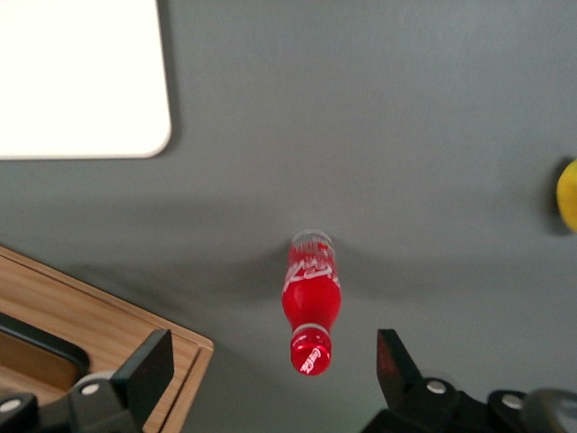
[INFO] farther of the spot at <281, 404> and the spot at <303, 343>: The spot at <281, 404>.
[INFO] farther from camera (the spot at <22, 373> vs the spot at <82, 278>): The spot at <82, 278>.
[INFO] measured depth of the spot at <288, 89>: 35.3 cm.
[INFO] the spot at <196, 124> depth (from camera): 36.6 cm.
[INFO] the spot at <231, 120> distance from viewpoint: 36.4 cm.
